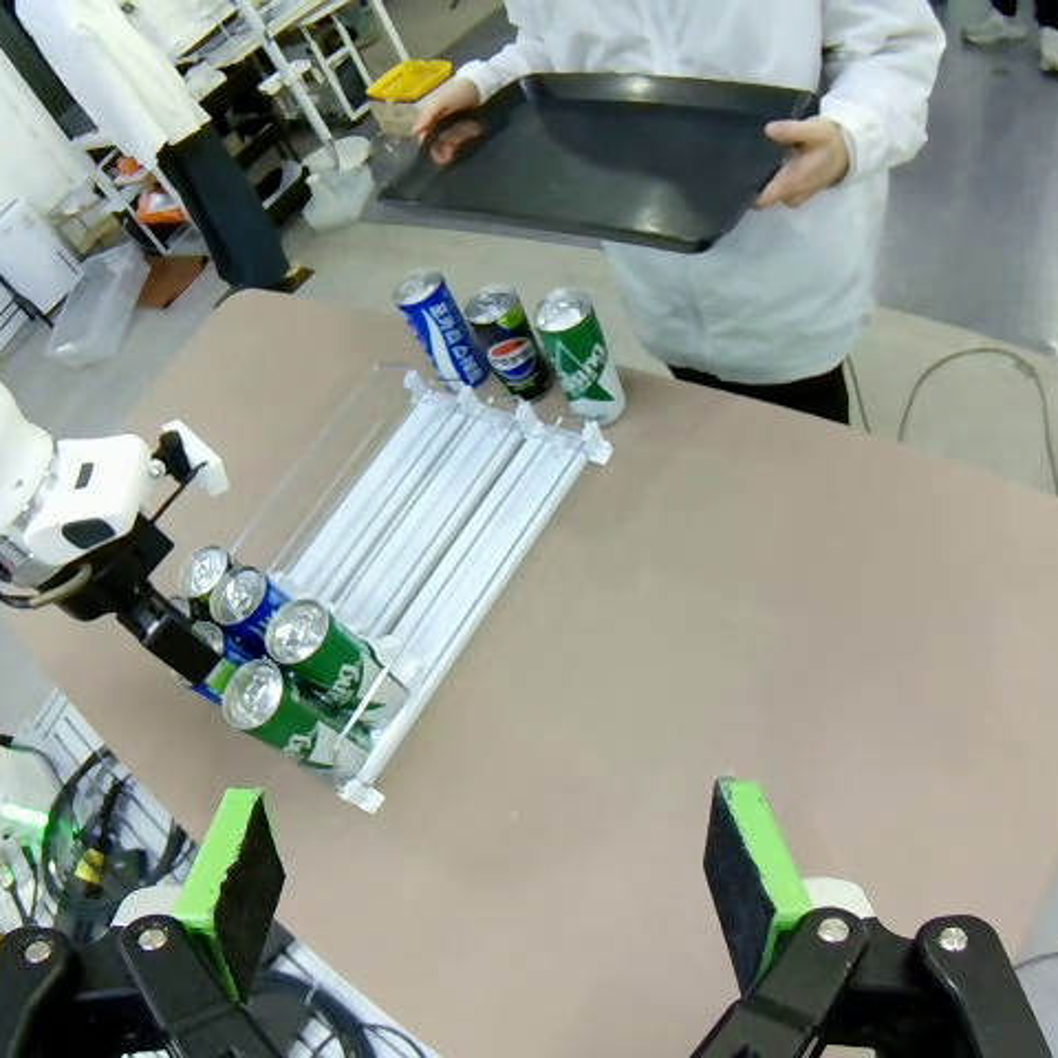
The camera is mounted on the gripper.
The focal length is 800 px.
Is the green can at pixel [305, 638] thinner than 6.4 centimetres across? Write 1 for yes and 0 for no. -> 1
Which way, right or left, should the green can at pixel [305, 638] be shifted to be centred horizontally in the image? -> Right.
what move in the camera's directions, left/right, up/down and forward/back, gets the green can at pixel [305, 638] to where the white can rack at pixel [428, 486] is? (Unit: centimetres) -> Right: 6.4 centimetres, then up: 12.2 centimetres, then forward: 22.2 centimetres.
